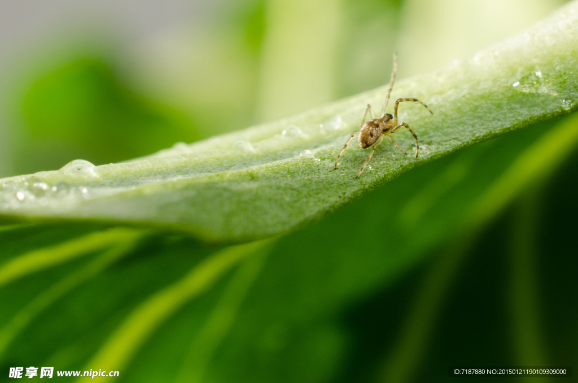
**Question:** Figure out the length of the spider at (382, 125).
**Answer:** 10mm

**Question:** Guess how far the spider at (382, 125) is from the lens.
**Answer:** 50mm

